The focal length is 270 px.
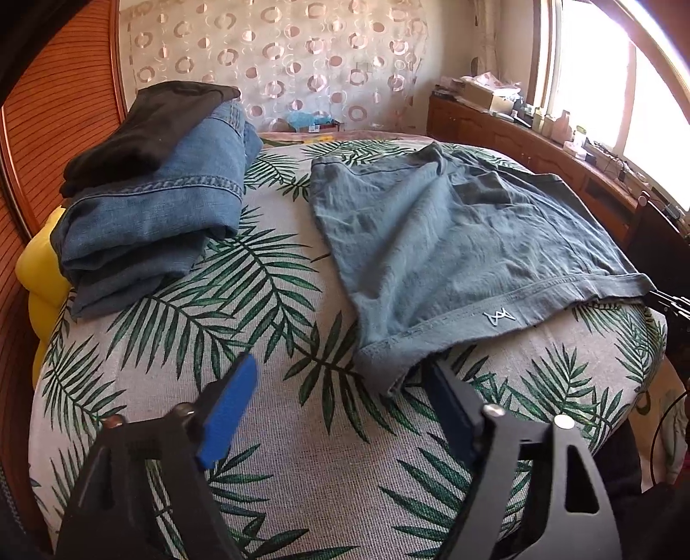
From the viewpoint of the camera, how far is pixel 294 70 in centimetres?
138.2

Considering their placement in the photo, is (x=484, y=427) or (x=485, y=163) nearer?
(x=484, y=427)

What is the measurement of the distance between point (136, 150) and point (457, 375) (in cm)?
22.6

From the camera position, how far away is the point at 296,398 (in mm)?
116

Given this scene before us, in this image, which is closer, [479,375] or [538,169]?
[479,375]

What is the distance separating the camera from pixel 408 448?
0.099m

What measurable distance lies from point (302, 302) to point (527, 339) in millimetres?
143

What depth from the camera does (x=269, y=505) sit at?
81 mm

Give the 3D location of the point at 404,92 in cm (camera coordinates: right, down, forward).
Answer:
(50.4, -152.9, 158.8)

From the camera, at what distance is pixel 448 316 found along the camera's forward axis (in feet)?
0.439

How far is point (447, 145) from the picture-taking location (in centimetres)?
38.8

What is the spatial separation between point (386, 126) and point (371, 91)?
1.031ft

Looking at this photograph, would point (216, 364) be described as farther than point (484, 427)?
Yes

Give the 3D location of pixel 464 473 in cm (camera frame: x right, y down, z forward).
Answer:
(5.6, 8.1, 8.9)

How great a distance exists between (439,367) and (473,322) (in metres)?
0.052

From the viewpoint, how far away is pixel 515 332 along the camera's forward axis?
0.457 ft

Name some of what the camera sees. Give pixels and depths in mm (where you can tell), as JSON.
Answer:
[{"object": "palm-leaf cover", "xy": [242, 328], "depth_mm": 142}, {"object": "yellow plush toy", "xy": [39, 276]}]

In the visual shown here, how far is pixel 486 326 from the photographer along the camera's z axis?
0.128m
